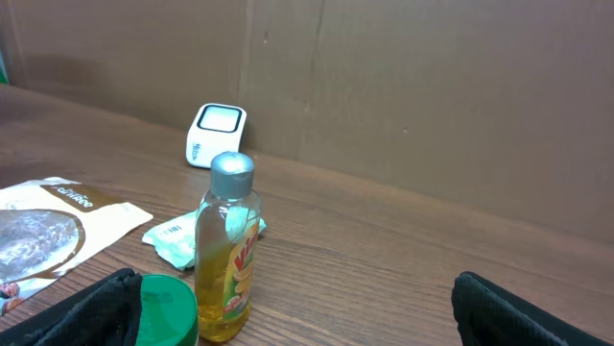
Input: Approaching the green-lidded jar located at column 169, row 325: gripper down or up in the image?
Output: down
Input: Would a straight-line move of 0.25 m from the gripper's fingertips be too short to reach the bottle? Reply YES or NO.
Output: NO
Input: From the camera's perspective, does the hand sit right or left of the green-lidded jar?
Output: right
